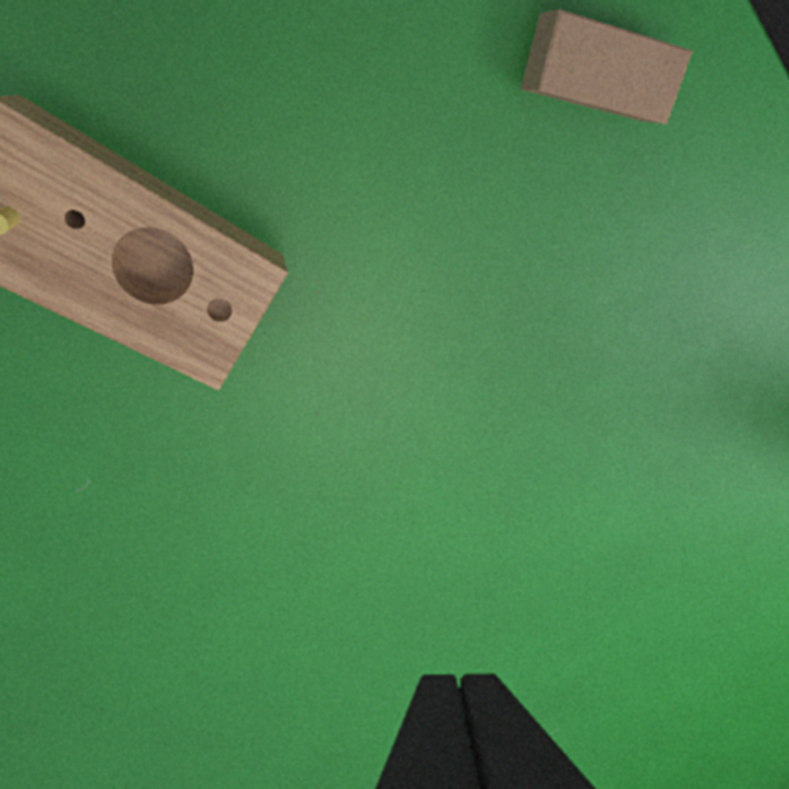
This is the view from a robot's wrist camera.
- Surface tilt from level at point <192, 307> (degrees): 0
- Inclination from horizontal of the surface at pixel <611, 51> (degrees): 0
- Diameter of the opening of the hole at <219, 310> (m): 0.009
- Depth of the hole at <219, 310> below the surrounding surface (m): 0.006
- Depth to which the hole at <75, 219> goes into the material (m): 0.012
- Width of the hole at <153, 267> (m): 0.027
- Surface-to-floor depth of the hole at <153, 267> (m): 0.017
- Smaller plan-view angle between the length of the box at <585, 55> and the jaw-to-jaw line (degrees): 11
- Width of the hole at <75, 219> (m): 0.006
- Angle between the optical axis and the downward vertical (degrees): 28
